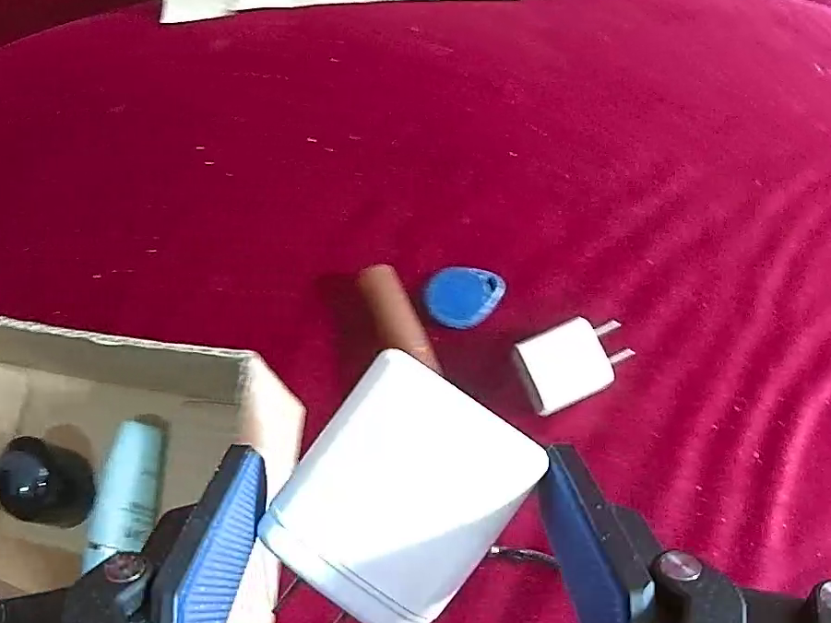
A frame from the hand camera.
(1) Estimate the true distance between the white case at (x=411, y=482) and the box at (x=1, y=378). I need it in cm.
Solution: Estimated: 25.4 cm.
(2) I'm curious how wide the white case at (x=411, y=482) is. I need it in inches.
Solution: I'd estimate 1.6 in.
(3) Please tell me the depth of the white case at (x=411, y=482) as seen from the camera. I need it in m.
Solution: Somewhere near 0.105 m.
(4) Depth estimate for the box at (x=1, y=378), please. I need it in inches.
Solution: Close to 9.4 in.
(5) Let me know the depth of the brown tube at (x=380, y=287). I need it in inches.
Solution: Its depth is about 9.3 in.
